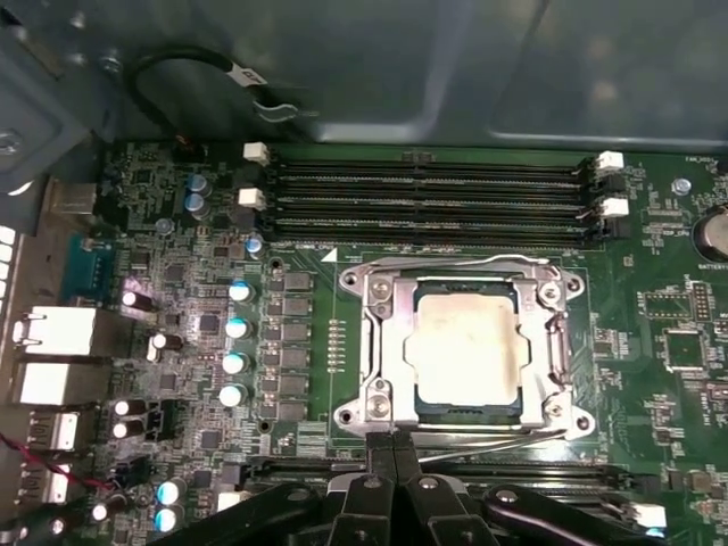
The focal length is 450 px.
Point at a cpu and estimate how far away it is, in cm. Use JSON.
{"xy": [461, 347], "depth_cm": 17.7}
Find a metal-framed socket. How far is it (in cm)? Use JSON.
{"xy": [381, 342], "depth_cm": 18.0}
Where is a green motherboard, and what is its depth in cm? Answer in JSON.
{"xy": [671, 308], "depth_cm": 18.9}
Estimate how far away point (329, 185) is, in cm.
19.6
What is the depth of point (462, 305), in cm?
18.0
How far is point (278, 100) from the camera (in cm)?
18.0
